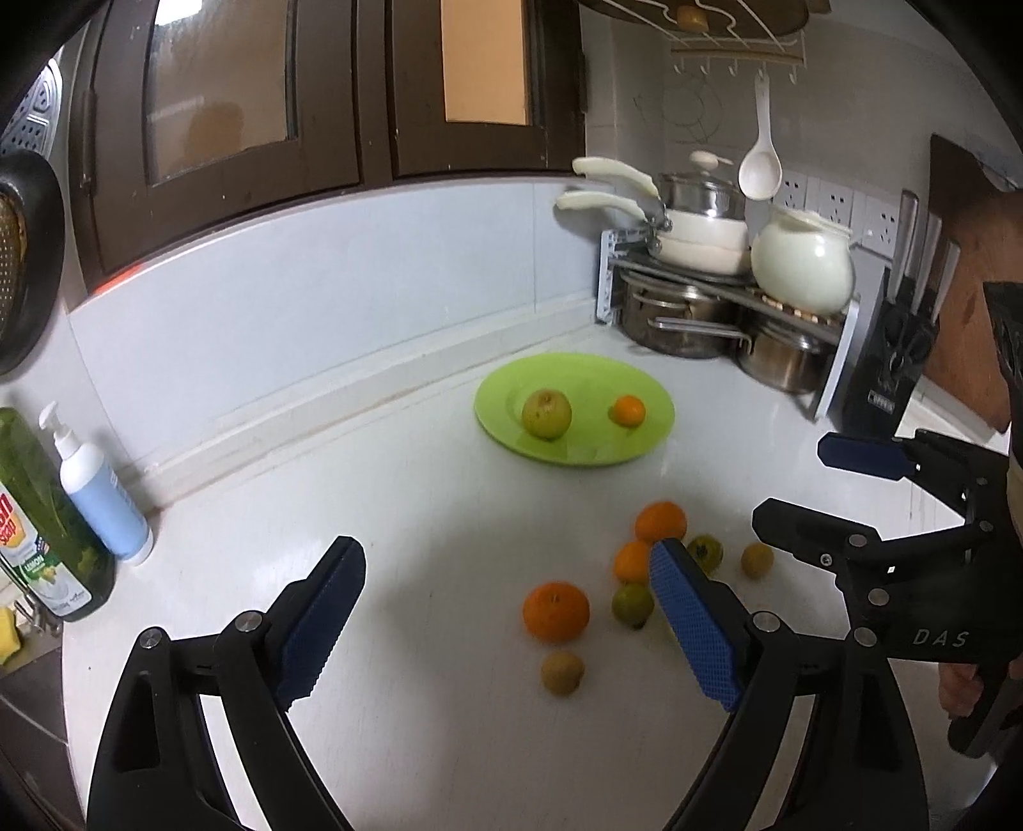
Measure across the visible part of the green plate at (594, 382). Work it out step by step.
True size ≈ 21.8 cm
Endpoints: (474, 409), (674, 409)
Apparent size = 674 - 474 = 200 px
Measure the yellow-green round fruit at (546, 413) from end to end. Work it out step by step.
True size ≈ 4.8 cm
Endpoints: (522, 408), (571, 419)
Apparent size = √((571 - 522)² + (419 - 408)²) = 50 px
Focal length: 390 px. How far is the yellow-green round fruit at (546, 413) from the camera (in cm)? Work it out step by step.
Depth = focal length · true size / apparent size = 390 · 4.8 / 50 = 37.4 cm
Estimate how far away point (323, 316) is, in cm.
38.0
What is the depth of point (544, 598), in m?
0.221
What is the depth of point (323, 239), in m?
0.336
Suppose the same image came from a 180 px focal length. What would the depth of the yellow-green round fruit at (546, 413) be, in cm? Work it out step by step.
Depth = focal length · true size / apparent size = 180 · 4.8 / 50 = 17.3 cm
